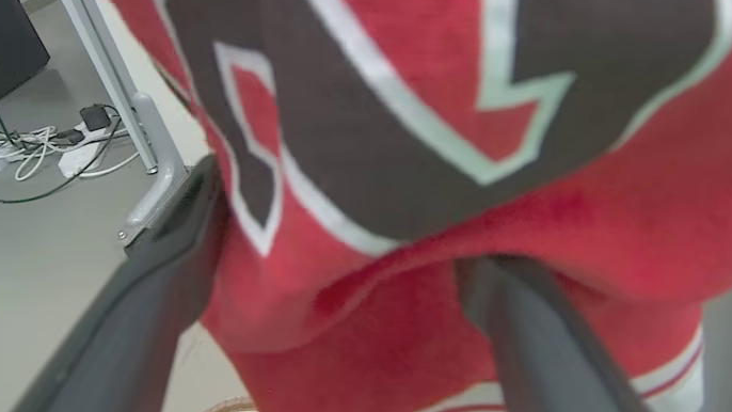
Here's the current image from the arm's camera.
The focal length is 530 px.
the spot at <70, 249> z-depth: 99 cm
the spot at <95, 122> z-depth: 133 cm
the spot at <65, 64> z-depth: 193 cm
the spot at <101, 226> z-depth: 102 cm
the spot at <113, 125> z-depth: 134 cm
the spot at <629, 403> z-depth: 7 cm
